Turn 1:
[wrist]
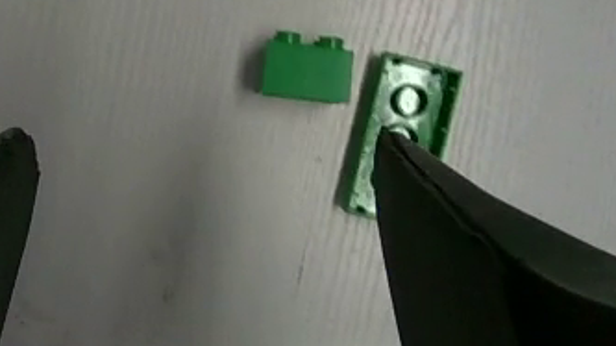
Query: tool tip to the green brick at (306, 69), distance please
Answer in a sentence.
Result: The green brick at (306, 69) sits 116 millimetres from the gripper's fingertips.
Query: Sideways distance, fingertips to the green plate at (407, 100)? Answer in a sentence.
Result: In the left-right direction, the green plate at (407, 100) is displaced from the claw by 75 millimetres right.
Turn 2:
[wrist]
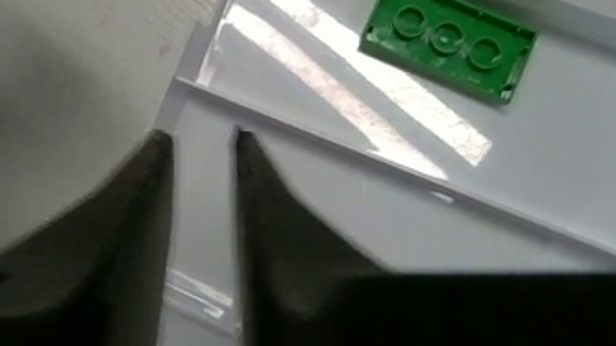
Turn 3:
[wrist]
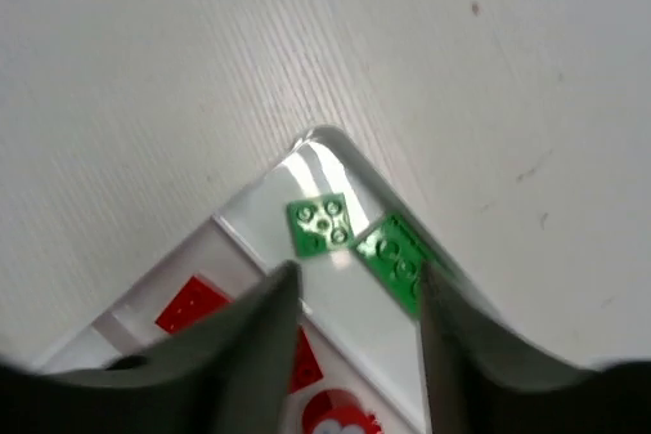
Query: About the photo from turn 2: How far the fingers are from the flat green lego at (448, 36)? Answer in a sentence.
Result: From the end effector fingertips to the flat green lego at (448, 36) it is 176 millimetres.
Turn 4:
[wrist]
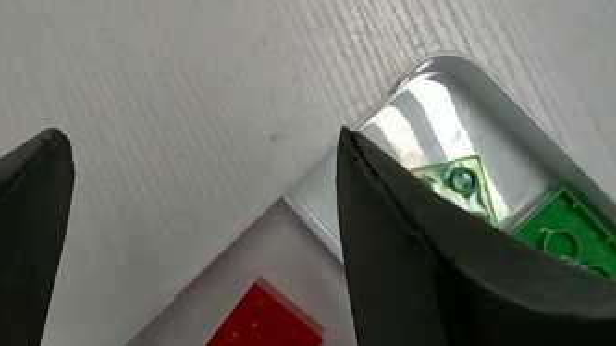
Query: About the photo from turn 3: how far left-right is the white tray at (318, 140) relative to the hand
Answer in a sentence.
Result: The horizontal offset in the image from the tool tip to the white tray at (318, 140) is 31 millimetres left.
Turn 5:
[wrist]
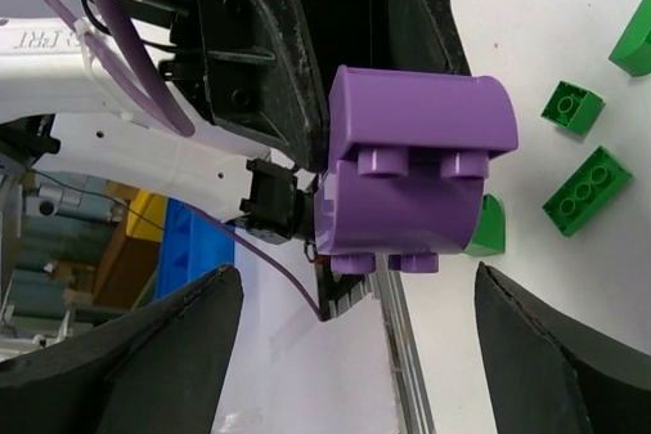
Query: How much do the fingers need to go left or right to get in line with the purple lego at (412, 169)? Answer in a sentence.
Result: The off-center distance of the purple lego at (412, 169) from the gripper centerline is 13 millimetres right.
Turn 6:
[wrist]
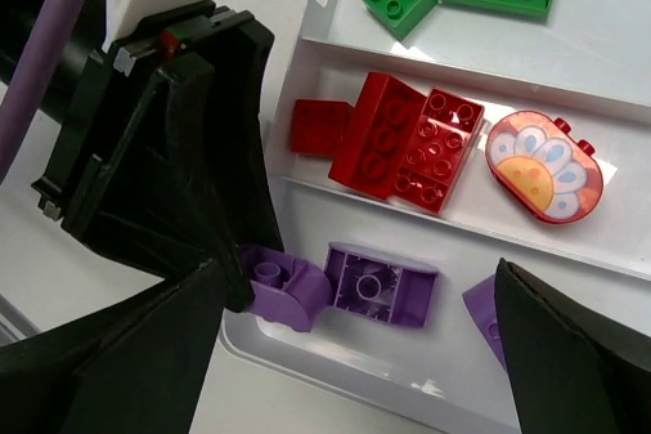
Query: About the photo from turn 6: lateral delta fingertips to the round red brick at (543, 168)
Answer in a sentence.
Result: I need to move sideways to line up with the round red brick at (543, 168), and the move is 86 millimetres right.
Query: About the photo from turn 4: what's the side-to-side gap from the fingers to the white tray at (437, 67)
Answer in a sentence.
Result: With respect to the gripper tips, the lateral displacement of the white tray at (437, 67) is 85 millimetres right.
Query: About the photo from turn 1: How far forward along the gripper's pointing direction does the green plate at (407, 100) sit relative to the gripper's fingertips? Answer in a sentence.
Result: Measured along the approach axis, the fingertips are short of the green plate at (407, 100) by 90 millimetres.
